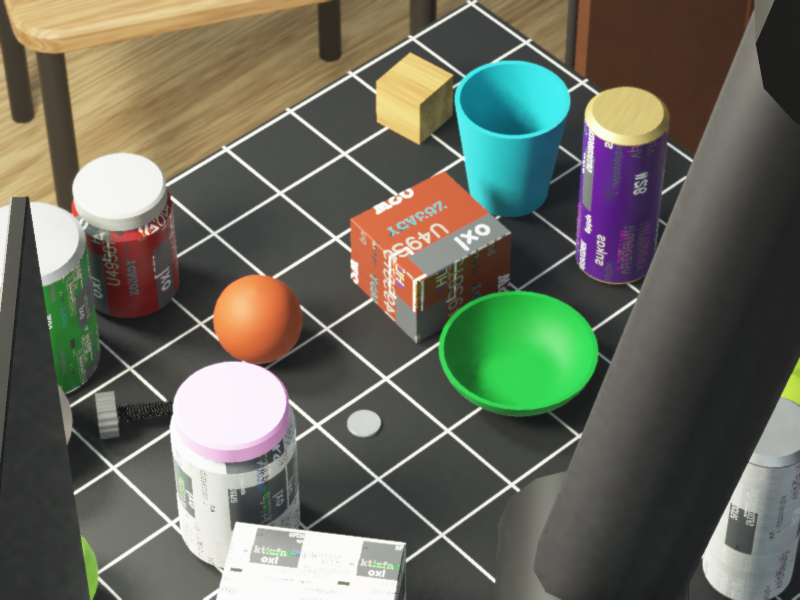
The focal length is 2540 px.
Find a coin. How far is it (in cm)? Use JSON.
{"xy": [364, 423], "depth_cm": 159.2}
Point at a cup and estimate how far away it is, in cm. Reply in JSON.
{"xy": [511, 110], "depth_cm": 172.3}
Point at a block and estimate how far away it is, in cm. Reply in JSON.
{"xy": [414, 98], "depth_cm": 174.3}
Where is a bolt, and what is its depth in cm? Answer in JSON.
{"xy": [117, 413], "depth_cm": 157.5}
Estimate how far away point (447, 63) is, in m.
1.825
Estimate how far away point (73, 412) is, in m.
1.601
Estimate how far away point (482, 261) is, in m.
1.629
